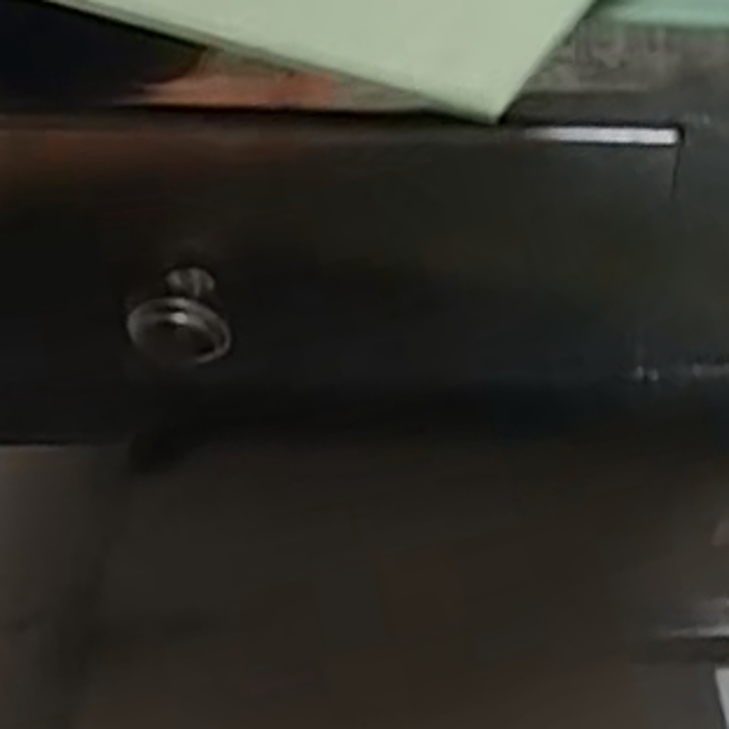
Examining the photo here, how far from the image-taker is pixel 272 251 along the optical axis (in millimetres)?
380

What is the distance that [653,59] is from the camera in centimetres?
32.9

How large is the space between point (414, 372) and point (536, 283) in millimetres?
47

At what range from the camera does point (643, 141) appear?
34.7 centimetres

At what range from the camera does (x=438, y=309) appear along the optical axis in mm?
389

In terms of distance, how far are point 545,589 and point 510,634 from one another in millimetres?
40

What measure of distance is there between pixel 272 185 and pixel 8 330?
0.291ft

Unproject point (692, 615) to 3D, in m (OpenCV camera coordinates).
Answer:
(0.247, 0.188, 1.033)

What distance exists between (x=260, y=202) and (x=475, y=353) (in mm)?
78

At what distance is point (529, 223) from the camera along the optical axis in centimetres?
36.7

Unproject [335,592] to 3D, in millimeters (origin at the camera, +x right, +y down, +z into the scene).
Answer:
(-17, 151, 960)

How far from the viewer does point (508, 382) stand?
40.4cm

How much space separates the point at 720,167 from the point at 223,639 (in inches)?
25.41

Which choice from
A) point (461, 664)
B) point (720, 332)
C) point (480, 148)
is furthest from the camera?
point (461, 664)

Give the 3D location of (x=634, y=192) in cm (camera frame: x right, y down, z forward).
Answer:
(7.2, -4.6, 35.9)

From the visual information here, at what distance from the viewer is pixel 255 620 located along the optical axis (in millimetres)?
939

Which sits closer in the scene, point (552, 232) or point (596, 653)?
point (552, 232)

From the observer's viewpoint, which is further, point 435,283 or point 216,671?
point 216,671

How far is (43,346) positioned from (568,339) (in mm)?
147

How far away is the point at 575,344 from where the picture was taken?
1.294ft

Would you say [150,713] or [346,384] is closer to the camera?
[346,384]

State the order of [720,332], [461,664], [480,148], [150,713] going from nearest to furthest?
1. [480,148]
2. [720,332]
3. [150,713]
4. [461,664]

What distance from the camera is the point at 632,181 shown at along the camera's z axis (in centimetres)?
35.6
